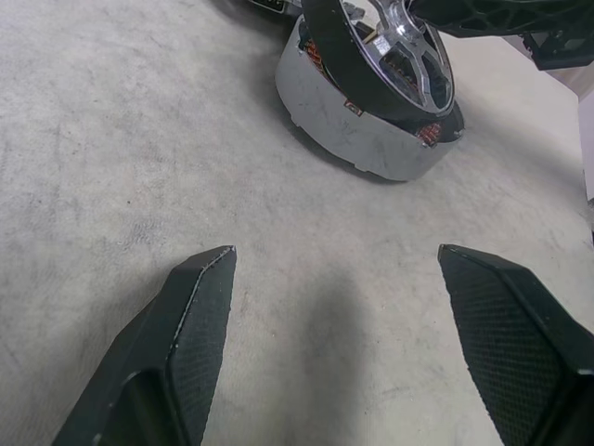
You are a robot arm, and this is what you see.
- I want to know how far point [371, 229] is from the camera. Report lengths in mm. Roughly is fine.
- 126 mm
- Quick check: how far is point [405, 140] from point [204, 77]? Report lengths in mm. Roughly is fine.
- 75 mm
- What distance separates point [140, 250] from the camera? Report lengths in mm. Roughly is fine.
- 85 mm
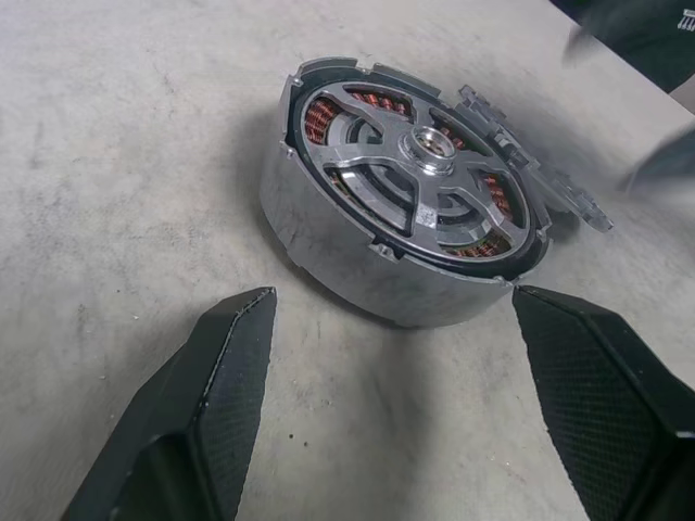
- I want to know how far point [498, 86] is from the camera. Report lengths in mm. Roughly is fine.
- 232 mm
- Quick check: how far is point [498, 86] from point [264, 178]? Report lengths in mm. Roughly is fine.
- 177 mm
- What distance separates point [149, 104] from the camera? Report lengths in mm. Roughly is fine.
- 120 mm
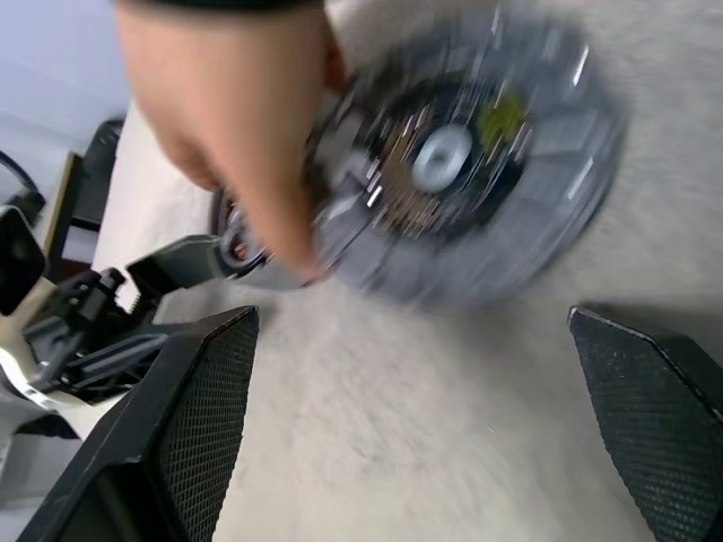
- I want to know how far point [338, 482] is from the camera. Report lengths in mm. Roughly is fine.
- 143 mm
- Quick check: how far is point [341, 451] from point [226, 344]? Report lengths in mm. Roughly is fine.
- 79 mm
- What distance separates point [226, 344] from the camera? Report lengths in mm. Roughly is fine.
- 83 mm
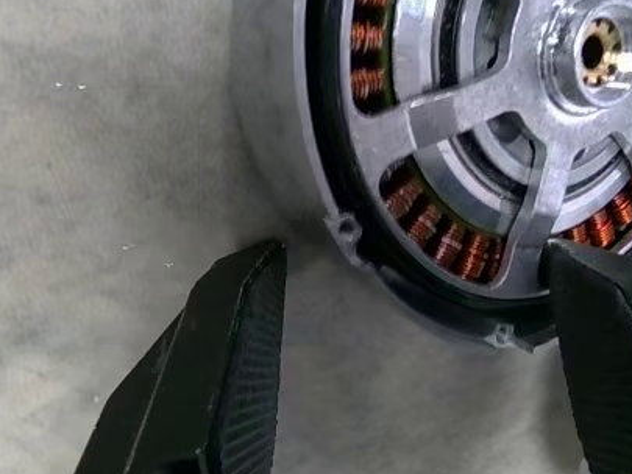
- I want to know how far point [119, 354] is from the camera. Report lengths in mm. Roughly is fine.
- 92 mm
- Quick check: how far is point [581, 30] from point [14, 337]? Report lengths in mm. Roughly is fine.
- 89 mm
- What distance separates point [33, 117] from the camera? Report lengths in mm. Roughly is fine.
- 79 mm
